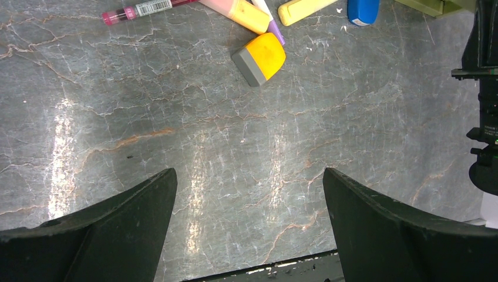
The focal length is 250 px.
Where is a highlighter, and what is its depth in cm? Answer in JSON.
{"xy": [244, 14], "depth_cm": 26.2}
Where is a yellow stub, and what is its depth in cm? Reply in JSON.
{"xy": [265, 48], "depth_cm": 27.3}
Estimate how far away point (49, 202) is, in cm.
21.4
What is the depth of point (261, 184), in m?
0.317
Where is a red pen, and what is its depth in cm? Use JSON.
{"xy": [132, 12], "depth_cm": 21.6}
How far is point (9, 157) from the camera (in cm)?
19.8
